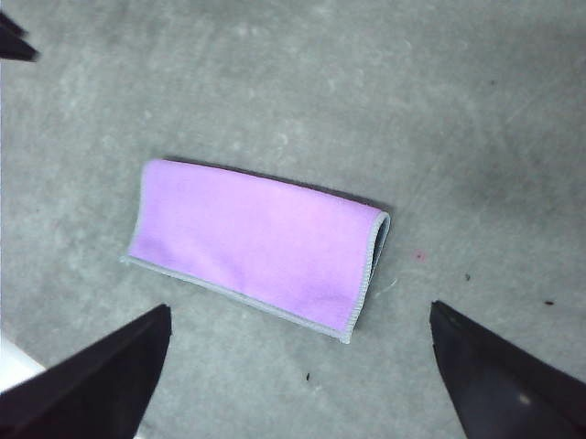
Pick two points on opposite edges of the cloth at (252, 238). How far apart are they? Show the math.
Actual size ≈ 11.4 cm
Edge pixels: (231, 297), (274, 178)
Apparent size = √((274 - 231)² + (297 - 178)²) = 127 px
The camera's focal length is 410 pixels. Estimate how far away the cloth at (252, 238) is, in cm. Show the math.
Depth = focal length × actual size / apparent size = 410 × 11.4 / 127 = 36.8 cm
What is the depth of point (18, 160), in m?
0.533
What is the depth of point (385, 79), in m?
0.353
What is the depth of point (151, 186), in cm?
41.0
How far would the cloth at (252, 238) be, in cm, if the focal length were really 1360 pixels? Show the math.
Depth = focal length × actual size / apparent size = 1360 × 11.4 / 127 = 122.1 cm
